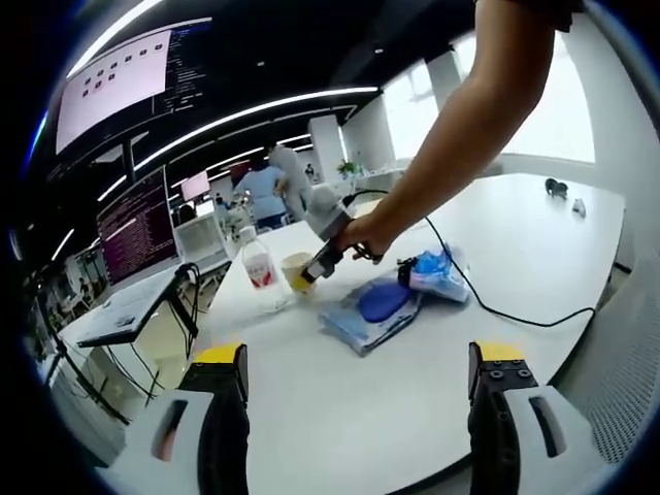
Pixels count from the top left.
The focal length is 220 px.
| the spot at [191, 211] camera distance | 2.05 m. |
| the spot at [234, 298] distance from lens | 0.51 m. |
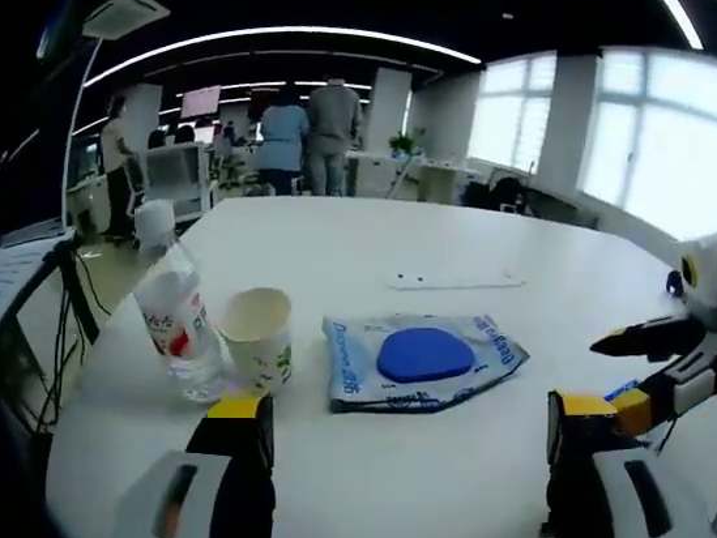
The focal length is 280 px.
| the spot at [517, 55] camera distance | 2.56 m. |
| the spot at [537, 250] distance from lens | 0.67 m. |
